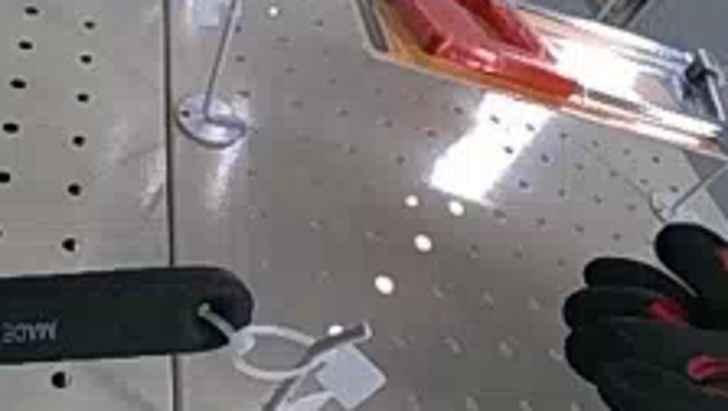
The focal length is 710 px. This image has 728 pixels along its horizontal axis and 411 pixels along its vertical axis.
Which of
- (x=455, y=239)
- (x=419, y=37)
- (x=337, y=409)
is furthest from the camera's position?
(x=455, y=239)

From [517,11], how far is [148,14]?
0.199 meters

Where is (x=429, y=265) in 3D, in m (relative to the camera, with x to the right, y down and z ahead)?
(0.031, 0.030, 0.351)

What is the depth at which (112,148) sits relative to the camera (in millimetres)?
306

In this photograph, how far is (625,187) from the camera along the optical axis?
1.647 ft

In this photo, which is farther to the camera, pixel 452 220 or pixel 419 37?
pixel 452 220

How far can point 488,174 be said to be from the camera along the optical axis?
432 millimetres

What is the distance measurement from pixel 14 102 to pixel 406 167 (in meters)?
0.205

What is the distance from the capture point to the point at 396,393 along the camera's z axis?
0.289 meters

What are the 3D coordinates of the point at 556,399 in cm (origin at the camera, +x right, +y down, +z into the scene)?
(8.6, 8.9, 33.0)

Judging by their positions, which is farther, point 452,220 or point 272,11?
point 272,11

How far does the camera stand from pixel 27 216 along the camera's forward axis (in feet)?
0.855

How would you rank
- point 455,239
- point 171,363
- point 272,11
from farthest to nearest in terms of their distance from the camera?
point 272,11 → point 455,239 → point 171,363

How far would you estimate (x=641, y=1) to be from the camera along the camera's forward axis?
2.049 m

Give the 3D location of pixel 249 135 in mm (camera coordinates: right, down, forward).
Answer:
(-59, -36, 355)

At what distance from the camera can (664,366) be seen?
0.222 m

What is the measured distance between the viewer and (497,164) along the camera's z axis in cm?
44.5

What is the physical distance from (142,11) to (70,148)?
0.122m

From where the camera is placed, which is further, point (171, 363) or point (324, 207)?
point (324, 207)

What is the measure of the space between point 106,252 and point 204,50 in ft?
0.516

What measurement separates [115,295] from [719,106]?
36.1 centimetres

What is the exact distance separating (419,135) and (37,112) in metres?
0.217

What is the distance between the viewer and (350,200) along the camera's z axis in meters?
0.358
